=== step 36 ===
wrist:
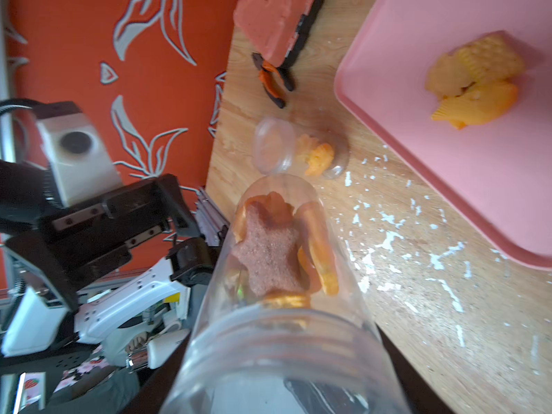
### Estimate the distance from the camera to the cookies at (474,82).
201 millimetres

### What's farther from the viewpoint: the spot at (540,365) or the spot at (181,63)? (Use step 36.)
The spot at (181,63)

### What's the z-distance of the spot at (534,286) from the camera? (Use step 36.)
183 millimetres

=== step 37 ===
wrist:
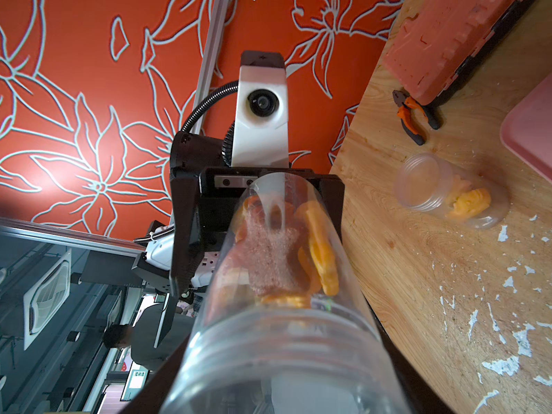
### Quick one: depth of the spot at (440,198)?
247 millimetres

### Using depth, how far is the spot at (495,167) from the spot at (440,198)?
130 millimetres

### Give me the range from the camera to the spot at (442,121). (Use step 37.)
387 millimetres

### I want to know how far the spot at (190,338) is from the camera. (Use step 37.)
67 millimetres

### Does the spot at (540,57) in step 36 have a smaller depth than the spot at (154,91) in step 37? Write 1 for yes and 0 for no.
1

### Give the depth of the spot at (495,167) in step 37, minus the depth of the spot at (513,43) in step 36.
106 millimetres

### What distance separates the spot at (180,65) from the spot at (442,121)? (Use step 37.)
600 millimetres

